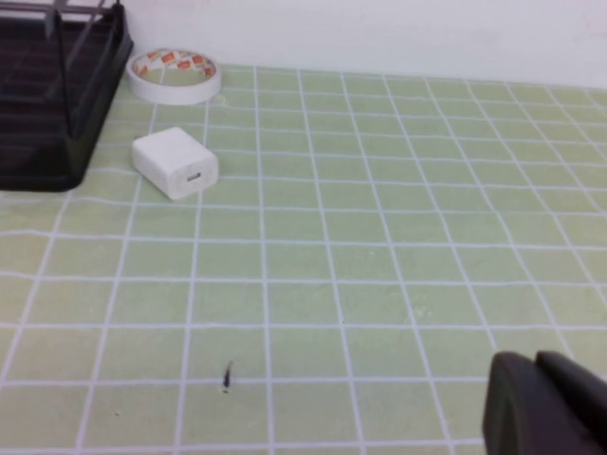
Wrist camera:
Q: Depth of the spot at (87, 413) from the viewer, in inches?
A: about 11.9 inches
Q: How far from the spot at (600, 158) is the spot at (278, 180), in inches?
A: about 12.8 inches
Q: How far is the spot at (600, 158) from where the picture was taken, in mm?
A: about 568 millimetres
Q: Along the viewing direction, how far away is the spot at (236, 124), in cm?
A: about 53.8 centimetres
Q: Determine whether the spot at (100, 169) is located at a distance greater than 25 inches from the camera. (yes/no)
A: no
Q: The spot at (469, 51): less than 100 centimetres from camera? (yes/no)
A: yes
